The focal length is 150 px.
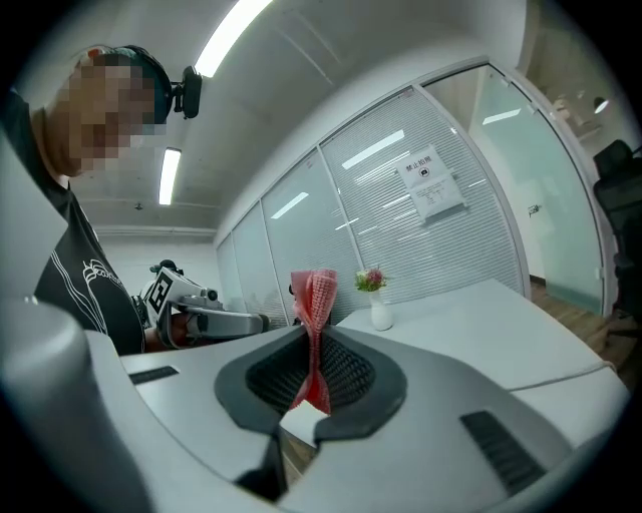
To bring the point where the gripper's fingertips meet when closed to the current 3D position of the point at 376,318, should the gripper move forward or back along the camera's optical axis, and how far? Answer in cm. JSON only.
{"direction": "forward", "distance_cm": 57.8}

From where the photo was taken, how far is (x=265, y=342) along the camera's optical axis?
0.260ft

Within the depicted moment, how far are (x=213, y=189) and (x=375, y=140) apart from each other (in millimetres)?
3604

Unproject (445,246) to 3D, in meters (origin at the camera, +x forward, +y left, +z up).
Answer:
(0.822, -0.850, 0.038)

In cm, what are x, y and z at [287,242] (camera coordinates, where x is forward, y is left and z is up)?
(178.9, 35.6, 11.7)

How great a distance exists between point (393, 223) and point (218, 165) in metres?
3.41

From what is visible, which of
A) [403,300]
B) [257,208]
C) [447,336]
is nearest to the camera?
[447,336]

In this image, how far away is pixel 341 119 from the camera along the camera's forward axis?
1256mm

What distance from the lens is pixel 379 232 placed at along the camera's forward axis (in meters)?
1.11

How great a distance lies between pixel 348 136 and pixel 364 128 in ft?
0.57

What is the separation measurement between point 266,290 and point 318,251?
3.653ft

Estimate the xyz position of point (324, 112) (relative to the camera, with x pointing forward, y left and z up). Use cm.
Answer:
(138.7, -8.7, 163.5)

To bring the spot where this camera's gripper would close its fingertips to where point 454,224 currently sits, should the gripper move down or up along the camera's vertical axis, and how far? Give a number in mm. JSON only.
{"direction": "up", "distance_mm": 236}

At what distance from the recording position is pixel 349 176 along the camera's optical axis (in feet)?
4.12

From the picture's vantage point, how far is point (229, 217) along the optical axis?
2944 mm

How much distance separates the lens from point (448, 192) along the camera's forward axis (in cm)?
78.6

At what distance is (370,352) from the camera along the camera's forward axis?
67 mm

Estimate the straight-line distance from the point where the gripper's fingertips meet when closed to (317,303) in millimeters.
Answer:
23

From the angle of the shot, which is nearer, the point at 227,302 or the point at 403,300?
the point at 403,300

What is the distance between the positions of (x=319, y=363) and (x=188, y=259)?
4.40m

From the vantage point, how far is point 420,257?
0.93 m

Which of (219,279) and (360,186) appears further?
(219,279)

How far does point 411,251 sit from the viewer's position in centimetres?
96.8

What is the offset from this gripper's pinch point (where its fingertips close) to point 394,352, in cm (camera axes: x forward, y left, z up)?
(-4.2, -4.7, 0.2)

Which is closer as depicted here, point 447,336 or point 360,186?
point 447,336

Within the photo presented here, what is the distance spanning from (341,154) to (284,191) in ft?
2.78

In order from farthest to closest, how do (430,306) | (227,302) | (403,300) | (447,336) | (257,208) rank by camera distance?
(227,302), (257,208), (403,300), (430,306), (447,336)
